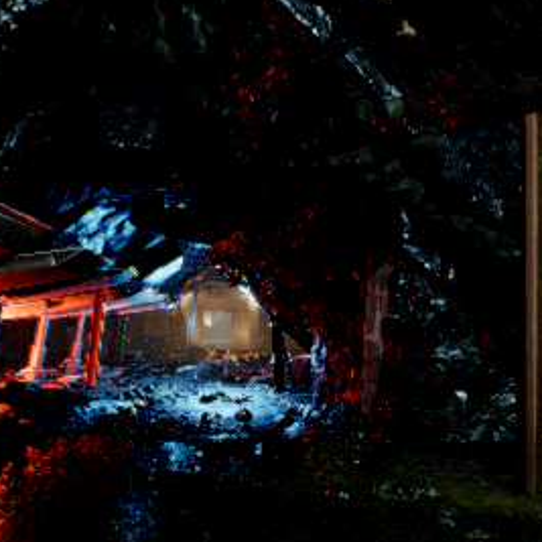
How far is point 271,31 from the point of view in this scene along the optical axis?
21.0 ft

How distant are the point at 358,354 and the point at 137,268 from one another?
16.7 ft

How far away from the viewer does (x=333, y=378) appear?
10881 mm

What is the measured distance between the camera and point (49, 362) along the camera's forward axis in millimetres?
20592

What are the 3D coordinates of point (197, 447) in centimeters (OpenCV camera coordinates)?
(-97, 238, 835)

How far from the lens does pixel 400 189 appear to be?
7711 millimetres

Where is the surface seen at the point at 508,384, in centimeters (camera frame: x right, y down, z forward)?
(272, 134, 724)

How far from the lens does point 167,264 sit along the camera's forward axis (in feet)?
43.8

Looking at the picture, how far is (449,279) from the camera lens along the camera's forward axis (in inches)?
307

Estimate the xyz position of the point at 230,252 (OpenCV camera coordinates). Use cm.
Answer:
(-71, -21, 1171)

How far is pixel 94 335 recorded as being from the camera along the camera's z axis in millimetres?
12678

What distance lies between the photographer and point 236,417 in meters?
10.1

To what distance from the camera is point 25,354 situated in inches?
788
